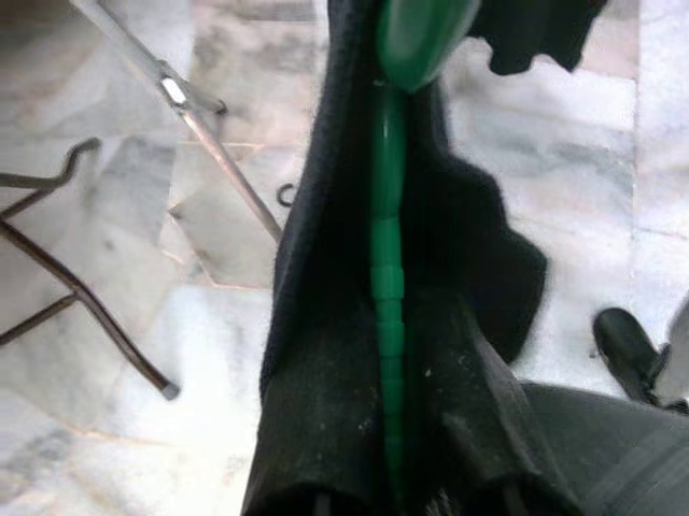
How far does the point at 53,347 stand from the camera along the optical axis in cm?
84.6

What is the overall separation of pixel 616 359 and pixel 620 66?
552mm

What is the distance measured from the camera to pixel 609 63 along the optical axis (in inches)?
31.71

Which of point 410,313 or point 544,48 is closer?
point 410,313

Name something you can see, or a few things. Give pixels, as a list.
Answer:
- green hanger (388, 269)

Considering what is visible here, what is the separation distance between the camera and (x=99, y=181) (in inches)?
36.87

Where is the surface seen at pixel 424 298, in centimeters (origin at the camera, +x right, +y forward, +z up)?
(1.4, 7.4, -0.6)

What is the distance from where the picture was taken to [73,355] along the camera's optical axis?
83.1cm

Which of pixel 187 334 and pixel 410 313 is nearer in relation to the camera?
pixel 410 313

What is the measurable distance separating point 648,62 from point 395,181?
0.982 m

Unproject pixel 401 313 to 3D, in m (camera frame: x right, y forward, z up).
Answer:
(0.010, 0.071, -0.009)

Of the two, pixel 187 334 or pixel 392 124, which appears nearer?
pixel 392 124

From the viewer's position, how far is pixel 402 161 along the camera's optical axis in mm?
69

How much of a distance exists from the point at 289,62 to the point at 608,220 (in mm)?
707

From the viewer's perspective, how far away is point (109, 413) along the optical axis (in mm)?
780

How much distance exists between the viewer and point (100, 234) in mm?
894

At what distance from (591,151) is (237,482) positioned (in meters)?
0.822

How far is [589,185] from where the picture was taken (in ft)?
2.411
